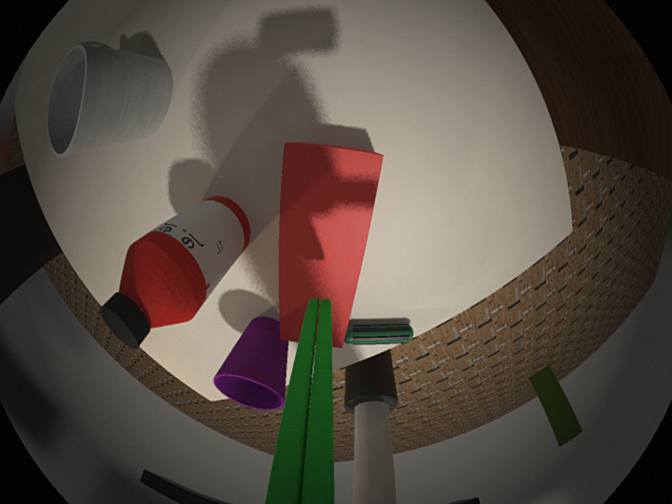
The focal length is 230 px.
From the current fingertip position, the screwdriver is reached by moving 53 mm right, 94 mm down and 57 mm forward.
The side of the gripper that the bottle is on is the left.
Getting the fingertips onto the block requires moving 1 mm right, 31 mm up and 33 mm forward.
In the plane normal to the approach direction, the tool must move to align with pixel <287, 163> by 20 mm left and 75 mm up.
